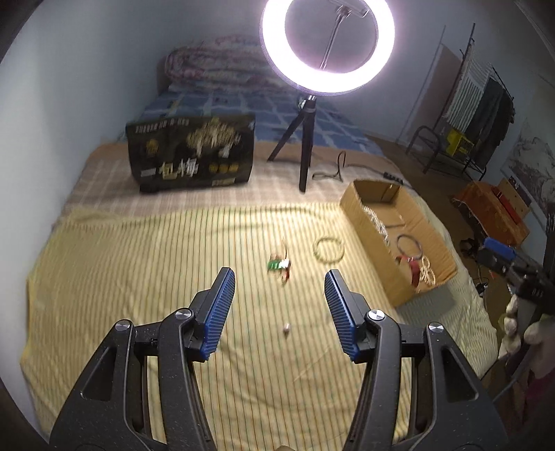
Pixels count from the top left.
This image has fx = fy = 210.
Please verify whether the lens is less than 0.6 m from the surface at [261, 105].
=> No.
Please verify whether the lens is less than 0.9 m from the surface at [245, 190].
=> Yes.
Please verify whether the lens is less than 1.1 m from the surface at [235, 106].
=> Yes.
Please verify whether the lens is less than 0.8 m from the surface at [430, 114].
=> No.
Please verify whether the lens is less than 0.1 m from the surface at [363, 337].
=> Yes.
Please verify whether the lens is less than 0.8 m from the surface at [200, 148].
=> Yes.
